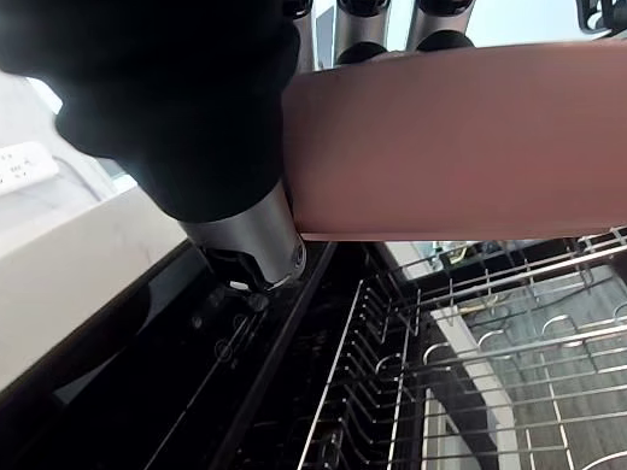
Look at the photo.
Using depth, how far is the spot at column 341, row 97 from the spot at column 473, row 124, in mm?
29 mm
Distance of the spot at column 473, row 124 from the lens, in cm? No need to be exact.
8 cm
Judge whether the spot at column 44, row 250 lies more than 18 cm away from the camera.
Nope
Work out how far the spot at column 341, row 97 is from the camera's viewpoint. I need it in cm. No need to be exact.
8 cm
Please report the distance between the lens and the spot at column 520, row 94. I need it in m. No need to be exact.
0.08 m
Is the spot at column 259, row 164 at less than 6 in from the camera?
Yep
